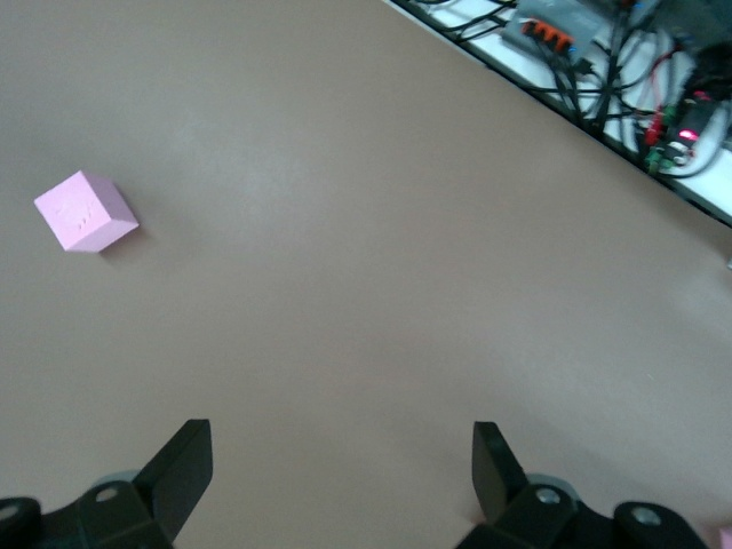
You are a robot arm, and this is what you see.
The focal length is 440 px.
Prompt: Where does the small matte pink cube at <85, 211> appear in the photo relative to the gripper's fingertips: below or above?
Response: above

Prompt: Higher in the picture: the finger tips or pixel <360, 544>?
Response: the finger tips

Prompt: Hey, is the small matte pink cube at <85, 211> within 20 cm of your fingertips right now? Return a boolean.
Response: false

